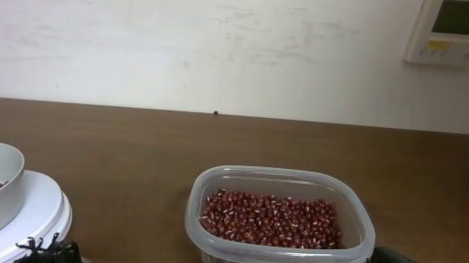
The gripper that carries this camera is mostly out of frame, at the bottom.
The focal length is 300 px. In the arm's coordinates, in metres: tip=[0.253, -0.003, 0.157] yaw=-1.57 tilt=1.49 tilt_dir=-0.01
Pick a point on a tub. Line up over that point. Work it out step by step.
Tub: at (278, 226)
Going straight down, the gripper lands: below the picture
Offset right in the picture ≈ 0.057 m
Offset up in the picture ≈ 0.150 m
Picture right, in the arm's axes = (cos(yaw), sin(yaw)) = (cos(-1.57), sin(-1.57)) = (0.001, -1.000)
Picture up, in the arm's axes = (-sin(yaw), cos(yaw)) = (1.000, 0.001)
Move = offset right × picture right + offset up × picture up = 0.057 × (0.001, -1.000) + 0.150 × (1.000, 0.001) = (0.150, -0.057) m
Goal = tip + move = (0.253, -0.003) + (0.150, -0.057) = (0.403, -0.060) m
Distance to move = √(0.150² + (-0.057)²) = 0.160 m
Lined up before the move (within 0.02 m)? 0.160 ≥ 0.02, so no
